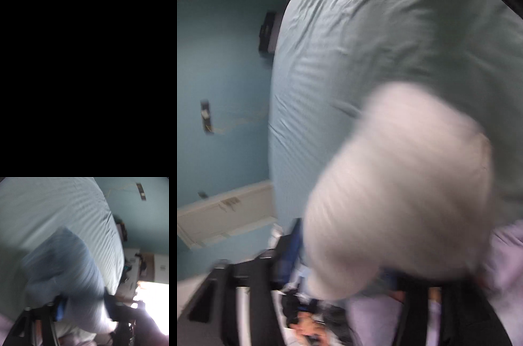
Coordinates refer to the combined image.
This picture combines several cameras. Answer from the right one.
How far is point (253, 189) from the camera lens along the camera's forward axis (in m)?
1.959

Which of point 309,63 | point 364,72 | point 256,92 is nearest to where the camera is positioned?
point 364,72

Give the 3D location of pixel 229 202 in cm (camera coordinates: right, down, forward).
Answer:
(-165.3, 39.2, 178.6)

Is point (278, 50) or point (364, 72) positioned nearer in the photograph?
point (364, 72)

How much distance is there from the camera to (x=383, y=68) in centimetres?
18.6

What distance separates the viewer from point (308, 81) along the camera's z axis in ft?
1.069

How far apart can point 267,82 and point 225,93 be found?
0.435m

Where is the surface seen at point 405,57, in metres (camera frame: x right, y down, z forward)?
(0.070, -0.142, 0.157)

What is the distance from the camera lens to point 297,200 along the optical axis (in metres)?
0.543

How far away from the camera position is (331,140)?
0.305m

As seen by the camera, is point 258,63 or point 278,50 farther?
point 258,63

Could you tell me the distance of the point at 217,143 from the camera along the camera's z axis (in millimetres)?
1300

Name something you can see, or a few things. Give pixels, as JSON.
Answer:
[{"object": "purple blanket", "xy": [518, 261]}]

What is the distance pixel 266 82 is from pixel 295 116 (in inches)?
51.42

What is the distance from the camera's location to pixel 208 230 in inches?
67.14

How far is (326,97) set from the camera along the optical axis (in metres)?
0.287

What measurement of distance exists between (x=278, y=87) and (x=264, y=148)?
145.9 cm

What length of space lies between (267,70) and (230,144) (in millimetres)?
877
